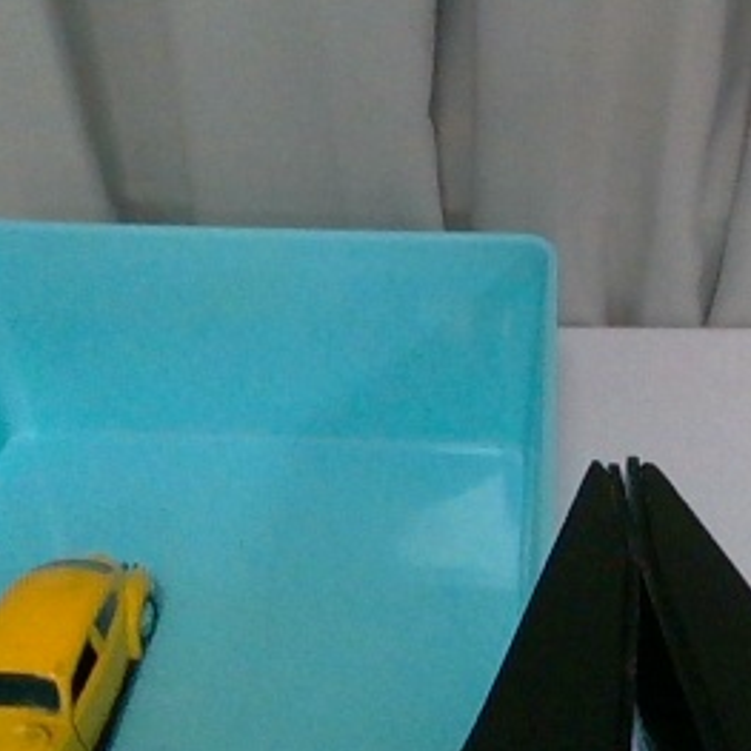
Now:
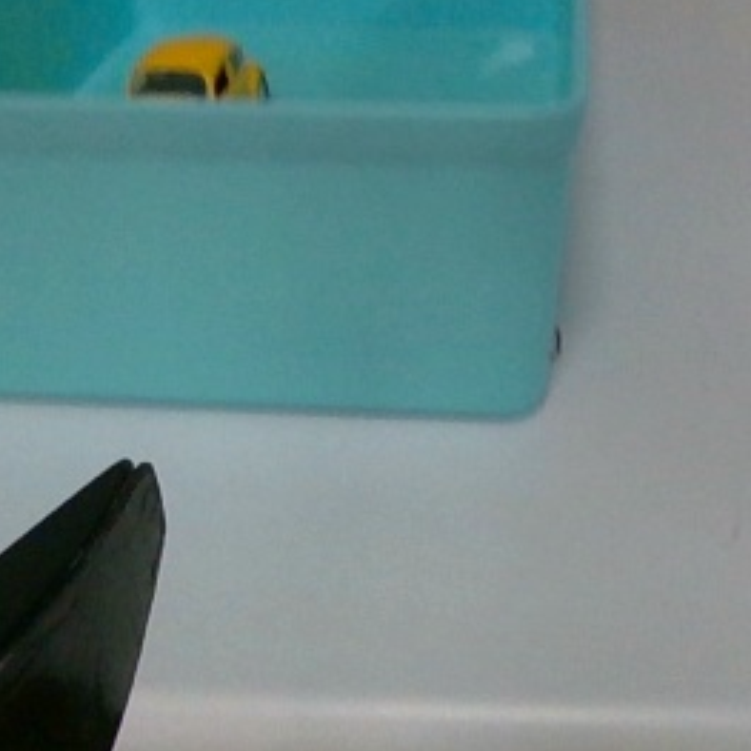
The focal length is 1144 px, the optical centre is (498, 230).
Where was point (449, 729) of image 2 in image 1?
out of view
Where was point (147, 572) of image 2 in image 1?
on the gripper
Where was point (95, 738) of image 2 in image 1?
on the gripper
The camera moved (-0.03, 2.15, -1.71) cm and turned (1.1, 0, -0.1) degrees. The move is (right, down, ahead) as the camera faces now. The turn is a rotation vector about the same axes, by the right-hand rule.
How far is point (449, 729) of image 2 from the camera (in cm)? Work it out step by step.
Same point in image 1: out of view, so can't triangulate
Depth: about 27.3 cm
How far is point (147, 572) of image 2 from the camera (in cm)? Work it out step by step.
Same point in image 1: it moves with the camera, so can't triangulate
Depth: about 9.8 cm
